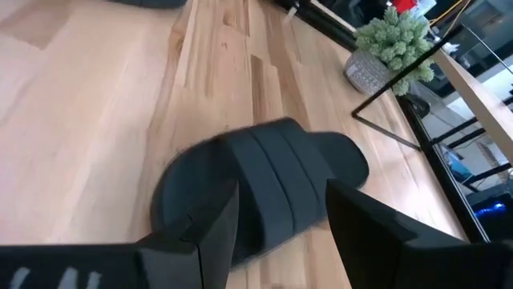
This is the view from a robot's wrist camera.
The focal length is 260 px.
For the next grasp on the potted plant, shift left or shift right?
Going by the photo, right.
Please estimate how far the potted plant lies ahead of the gripper tips along its pointing axis. A rough figure will do.
It's 36 centimetres.
